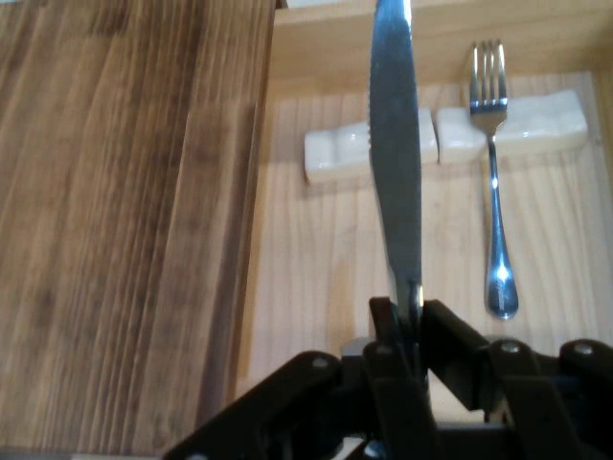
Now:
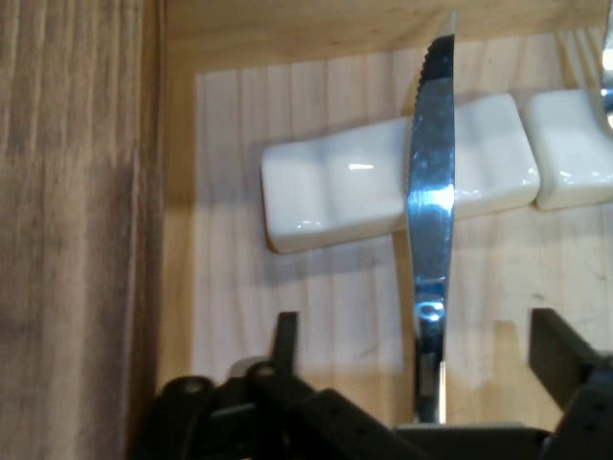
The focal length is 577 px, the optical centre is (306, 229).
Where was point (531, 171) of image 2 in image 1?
[433, 141]
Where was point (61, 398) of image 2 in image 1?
[224, 179]
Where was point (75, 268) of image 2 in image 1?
[231, 139]
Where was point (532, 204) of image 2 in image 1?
[437, 162]
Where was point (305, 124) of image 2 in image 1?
[329, 125]
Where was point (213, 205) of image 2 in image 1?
[278, 163]
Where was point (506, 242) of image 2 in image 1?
[424, 180]
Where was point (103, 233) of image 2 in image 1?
[242, 127]
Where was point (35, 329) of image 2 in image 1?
[215, 158]
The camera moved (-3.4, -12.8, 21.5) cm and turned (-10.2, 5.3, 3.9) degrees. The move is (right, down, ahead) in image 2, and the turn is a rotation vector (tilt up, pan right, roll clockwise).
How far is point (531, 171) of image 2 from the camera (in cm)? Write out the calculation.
Match in image 1: (433, 141)
Lens distortion: small
Corrected for the turn = (433, 141) rotated by (10.2, -5.3, -3.9) degrees = (372, 27)
Disparity in x = 372 - 531 = -159 px
Pixels from centre = 372 - 306 = 66 px
Depth = (focal length * move right - pixels from centre * move ahead) / disparity = (577 * (-3.4) - 66 * 21.5) / (-159) = (-1961.8 - 1419) / (-159) = -3380.8 / (-159) = 21.3 cm
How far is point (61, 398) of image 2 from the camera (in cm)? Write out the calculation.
Match in image 1: (224, 179)
Lens distortion: small
Corrected for the turn = (224, 179) rotated by (10.2, -5.3, -3.9) degrees = (158, 79)
Disparity in y = 79 - 398 = -319 px
Pixels from centre = 79 - 229 = -150 px
Depth = (focal length * move down - pixels from centre * move ahead) / disparity = (577 * (-12.8) - (-150) * 21.5) / (-319) = (-7385.6 - (-3225)) / (-319) = -4160.6 / (-319) = 13.0 cm
